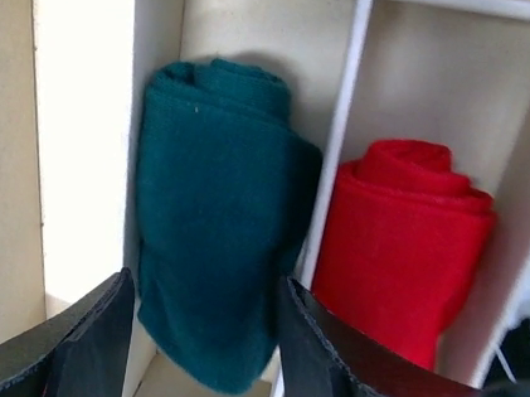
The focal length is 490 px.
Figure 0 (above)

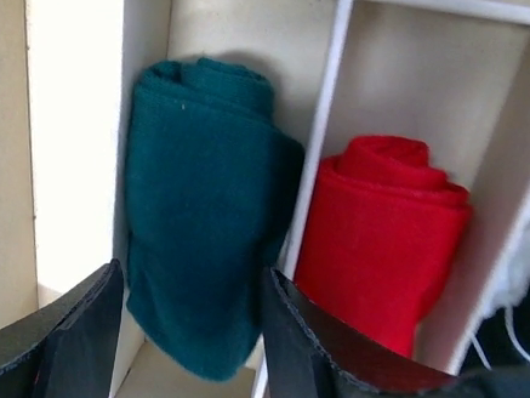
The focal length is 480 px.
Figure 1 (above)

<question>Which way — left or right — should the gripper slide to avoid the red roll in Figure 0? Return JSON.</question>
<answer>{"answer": "left"}</answer>
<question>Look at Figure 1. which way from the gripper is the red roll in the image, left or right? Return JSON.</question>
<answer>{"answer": "right"}</answer>
